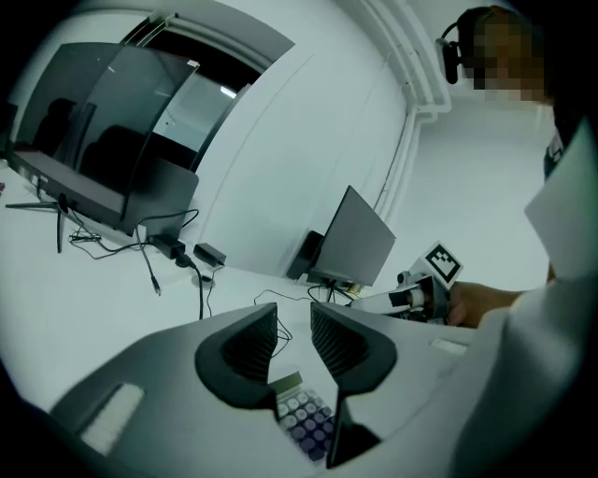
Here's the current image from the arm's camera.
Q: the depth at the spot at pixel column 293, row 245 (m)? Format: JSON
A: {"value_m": 0.71}
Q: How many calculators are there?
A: Just one
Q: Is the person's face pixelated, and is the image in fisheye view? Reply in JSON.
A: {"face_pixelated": true, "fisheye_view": true}
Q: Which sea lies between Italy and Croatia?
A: The Adriatic Sea lies between Italy and Croatia.
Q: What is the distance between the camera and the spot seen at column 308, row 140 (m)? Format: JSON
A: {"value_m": 0.57}
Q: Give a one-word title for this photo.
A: Workspace
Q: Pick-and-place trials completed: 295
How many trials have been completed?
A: A total of 295 pick-and-place trials have been completed.
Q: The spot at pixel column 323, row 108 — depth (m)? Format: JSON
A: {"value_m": 0.54}
